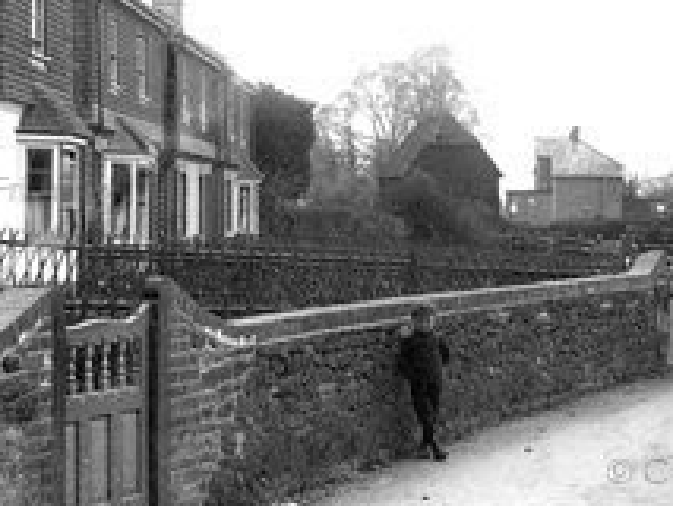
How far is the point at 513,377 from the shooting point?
17349 millimetres

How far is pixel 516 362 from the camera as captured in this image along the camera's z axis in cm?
1748

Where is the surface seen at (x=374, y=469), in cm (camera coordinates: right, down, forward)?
(34, 192, 1345)

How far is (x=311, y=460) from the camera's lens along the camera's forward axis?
493 inches

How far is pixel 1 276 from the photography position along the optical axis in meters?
21.4

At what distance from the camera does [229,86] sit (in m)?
47.4

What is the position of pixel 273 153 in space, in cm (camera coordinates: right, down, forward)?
(-265, -420, 6319)

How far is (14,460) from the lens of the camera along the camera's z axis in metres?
8.78

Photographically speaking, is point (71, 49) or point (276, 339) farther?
point (71, 49)

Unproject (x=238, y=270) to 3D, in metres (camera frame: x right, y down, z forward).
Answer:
(-1.48, 0.26, 22.89)

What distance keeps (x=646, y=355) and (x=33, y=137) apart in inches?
436

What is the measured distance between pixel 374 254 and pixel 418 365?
9042 millimetres

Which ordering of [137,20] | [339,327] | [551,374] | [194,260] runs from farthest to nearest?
[137,20] > [194,260] > [551,374] > [339,327]

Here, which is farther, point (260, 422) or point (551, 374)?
point (551, 374)

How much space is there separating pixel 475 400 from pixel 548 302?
283 cm

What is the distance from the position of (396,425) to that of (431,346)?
2.72 feet

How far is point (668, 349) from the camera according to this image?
2279cm

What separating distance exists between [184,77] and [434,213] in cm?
1576

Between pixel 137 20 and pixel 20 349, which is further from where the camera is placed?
pixel 137 20

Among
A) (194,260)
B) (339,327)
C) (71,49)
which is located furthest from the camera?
(71,49)

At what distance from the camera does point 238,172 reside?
4797 centimetres

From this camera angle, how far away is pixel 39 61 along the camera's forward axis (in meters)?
26.9

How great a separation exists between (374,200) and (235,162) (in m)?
26.0
